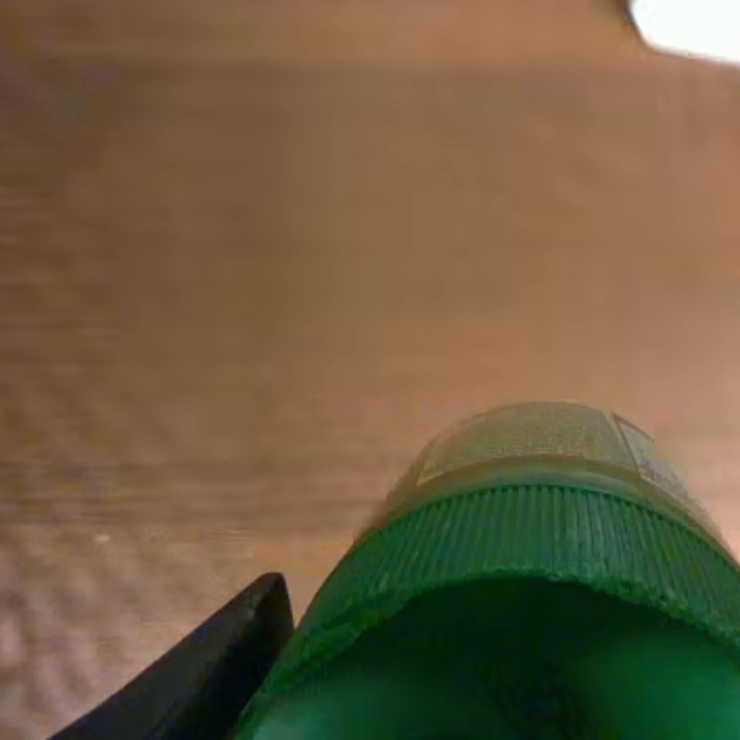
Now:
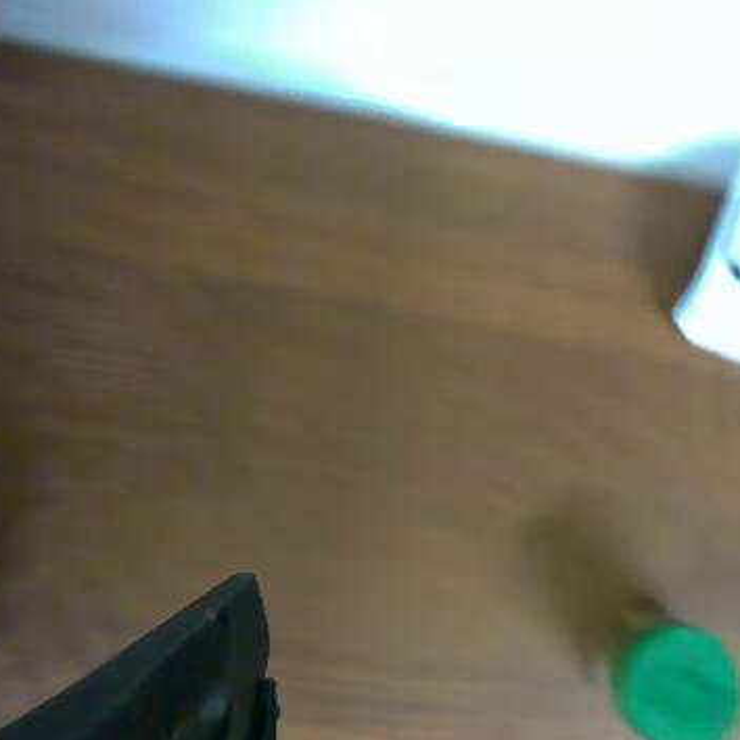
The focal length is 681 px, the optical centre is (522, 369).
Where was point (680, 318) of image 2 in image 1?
[637, 14]
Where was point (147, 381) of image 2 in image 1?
[25, 204]
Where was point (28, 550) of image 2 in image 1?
out of view
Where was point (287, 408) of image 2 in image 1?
[196, 206]
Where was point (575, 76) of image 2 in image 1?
out of view
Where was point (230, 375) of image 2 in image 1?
[120, 179]
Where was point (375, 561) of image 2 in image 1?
[336, 354]
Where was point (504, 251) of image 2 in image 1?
out of view
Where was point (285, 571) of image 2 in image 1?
[241, 383]
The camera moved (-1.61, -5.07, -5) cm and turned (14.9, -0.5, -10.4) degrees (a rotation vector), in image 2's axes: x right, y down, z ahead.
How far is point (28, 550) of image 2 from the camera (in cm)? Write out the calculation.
Match in image 1: out of view, so can't triangulate
Depth by eye ≈ 42.6 cm
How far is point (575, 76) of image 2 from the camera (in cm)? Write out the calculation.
Match in image 1: out of view, so can't triangulate
Depth by eye ≈ 44.9 cm
